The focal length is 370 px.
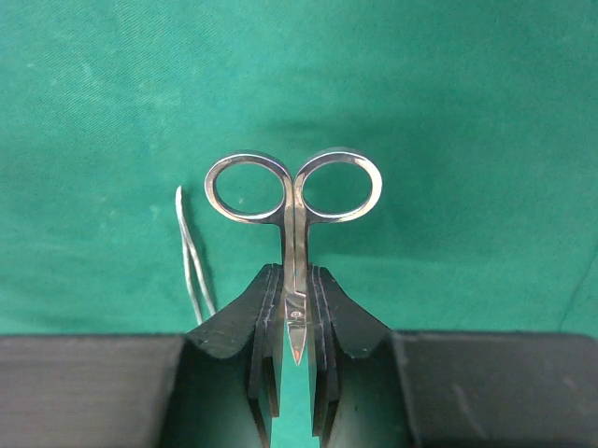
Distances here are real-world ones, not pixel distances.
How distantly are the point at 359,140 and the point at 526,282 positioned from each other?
0.090 meters

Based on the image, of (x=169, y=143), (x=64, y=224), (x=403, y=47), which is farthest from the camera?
(x=64, y=224)

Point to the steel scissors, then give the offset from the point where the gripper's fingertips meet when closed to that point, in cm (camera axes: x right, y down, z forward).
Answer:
(295, 201), offset (0.2, -2.6, -2.9)

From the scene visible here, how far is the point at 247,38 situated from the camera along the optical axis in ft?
0.403

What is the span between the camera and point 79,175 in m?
0.164

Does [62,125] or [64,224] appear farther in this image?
[64,224]

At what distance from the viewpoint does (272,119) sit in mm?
135

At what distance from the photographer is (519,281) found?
14.7 cm

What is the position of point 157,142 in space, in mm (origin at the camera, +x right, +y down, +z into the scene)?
(-57, -33, 148)

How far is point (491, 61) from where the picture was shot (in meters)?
0.112

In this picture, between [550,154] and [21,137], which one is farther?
[21,137]

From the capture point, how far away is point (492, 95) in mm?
117

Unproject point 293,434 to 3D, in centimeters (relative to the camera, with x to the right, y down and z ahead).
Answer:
(-0.2, 13.4, 23.1)

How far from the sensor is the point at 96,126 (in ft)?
0.493

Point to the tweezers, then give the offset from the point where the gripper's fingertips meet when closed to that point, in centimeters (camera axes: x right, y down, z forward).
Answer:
[192, 252], offset (-4.6, -0.5, 2.1)

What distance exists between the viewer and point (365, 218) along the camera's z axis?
0.147 metres

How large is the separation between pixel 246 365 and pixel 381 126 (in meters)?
0.106

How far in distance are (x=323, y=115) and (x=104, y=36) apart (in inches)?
3.33

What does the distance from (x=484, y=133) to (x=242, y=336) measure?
10.3cm
